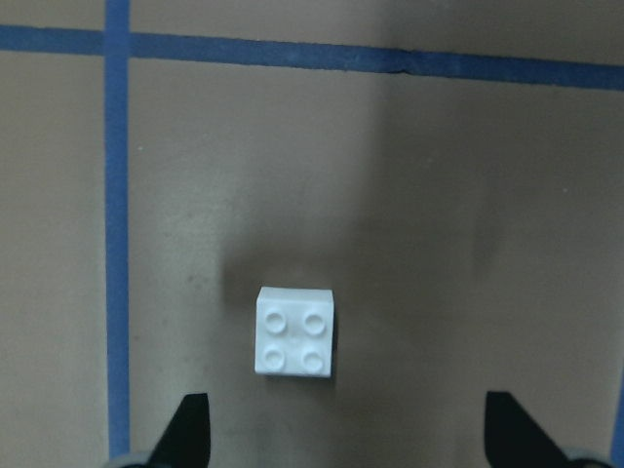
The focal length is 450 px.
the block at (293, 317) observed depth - 0.189 m
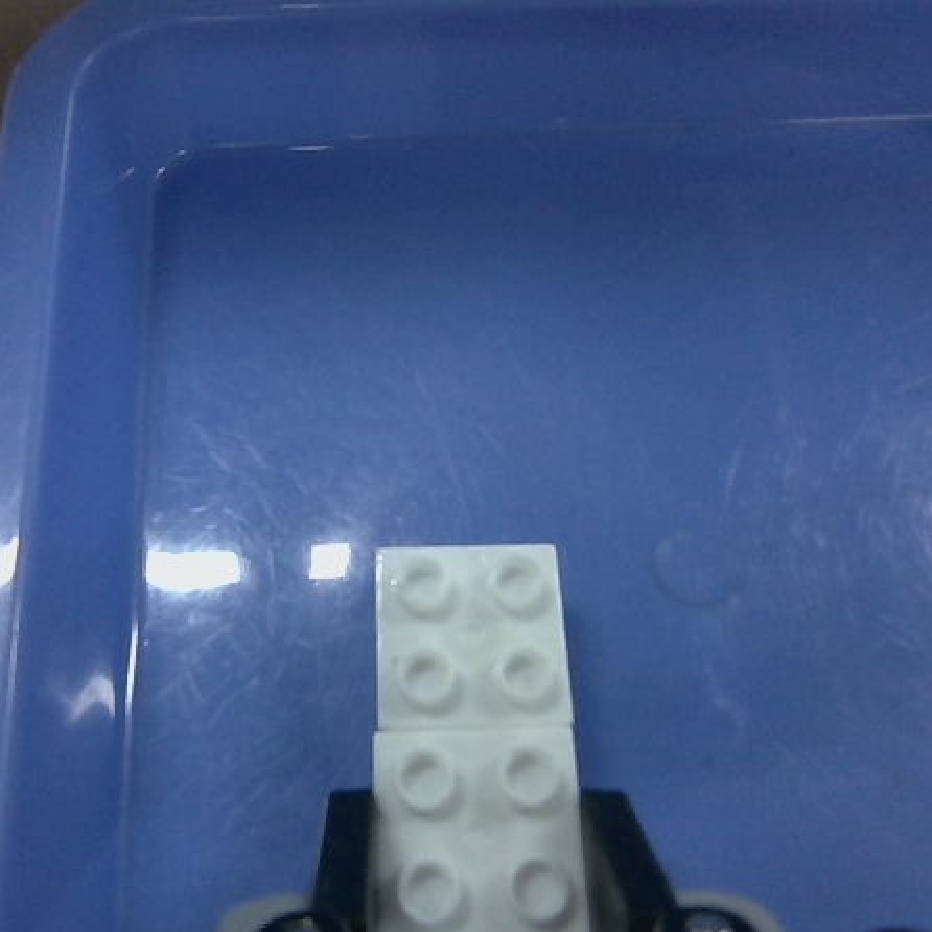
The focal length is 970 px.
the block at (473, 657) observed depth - 0.163 m
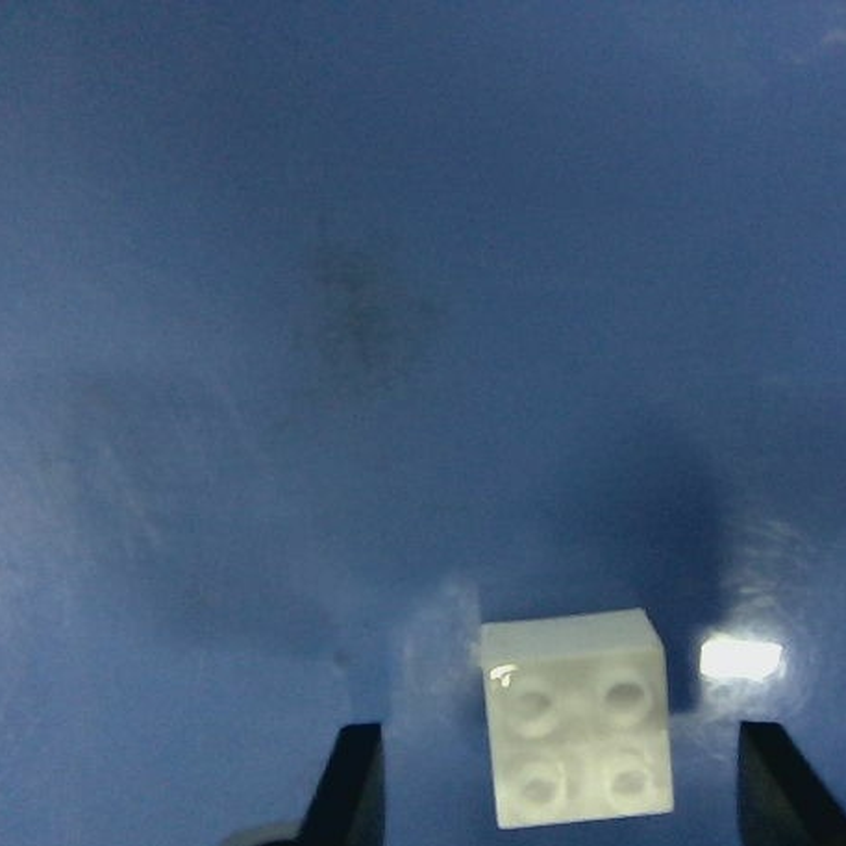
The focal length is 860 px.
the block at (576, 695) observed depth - 0.154 m
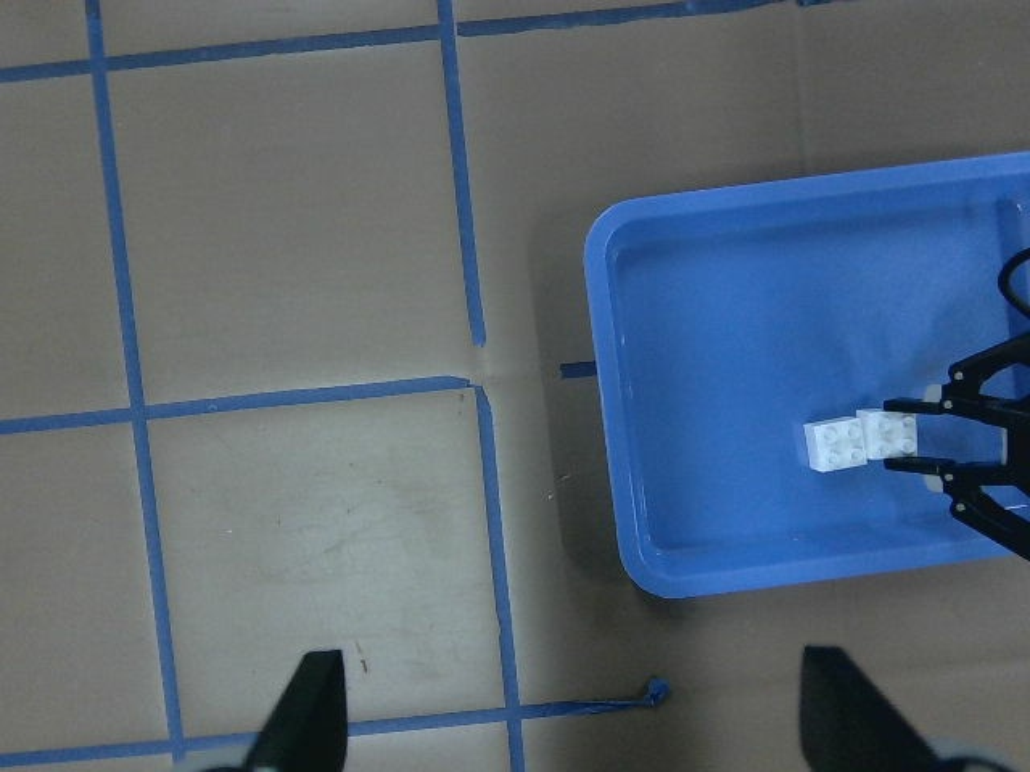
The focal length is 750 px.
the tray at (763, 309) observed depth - 0.522 m
